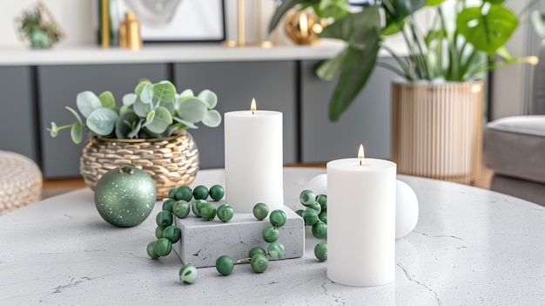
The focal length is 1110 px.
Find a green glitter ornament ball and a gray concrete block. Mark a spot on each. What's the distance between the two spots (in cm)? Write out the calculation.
Green glitter ornament ball: pixel (125, 196), depth ≈ 141.7 cm
Gray concrete block: pixel (233, 237), depth ≈ 129.2 cm
Offset in the image plane ≈ 14.9 cm
Depth offset = 141.7 - 129.2 = 12.5 cm
Total distance = √(offset in the image plane² + depth offset²) = √(14.9² + 12.5²) = 19.4 cm
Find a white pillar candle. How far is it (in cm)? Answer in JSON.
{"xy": [360, 221], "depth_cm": 119.7}
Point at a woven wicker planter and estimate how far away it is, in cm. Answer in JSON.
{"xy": [144, 157], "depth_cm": 154.4}
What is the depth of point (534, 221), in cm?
145.5
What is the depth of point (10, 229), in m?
1.443
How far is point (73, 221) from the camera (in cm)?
148.4
